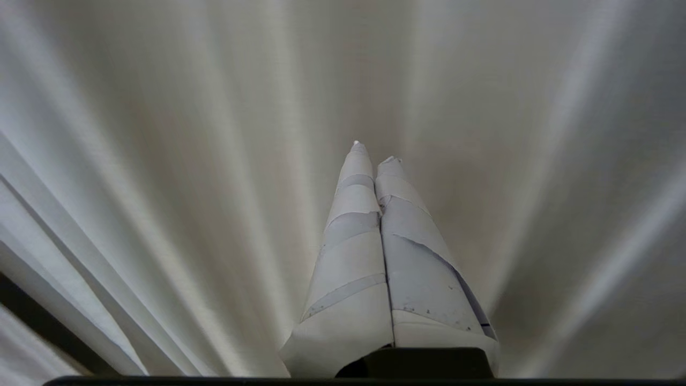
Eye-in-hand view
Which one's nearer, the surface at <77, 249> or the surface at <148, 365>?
surface at <77, 249>
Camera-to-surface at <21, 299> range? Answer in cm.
61.1
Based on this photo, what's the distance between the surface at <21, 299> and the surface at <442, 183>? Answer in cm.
76.2
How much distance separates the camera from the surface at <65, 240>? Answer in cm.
53.5
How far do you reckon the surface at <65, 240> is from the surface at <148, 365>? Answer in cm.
40.4
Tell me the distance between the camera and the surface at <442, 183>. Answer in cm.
58.4
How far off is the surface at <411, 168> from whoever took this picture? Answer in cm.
56.4
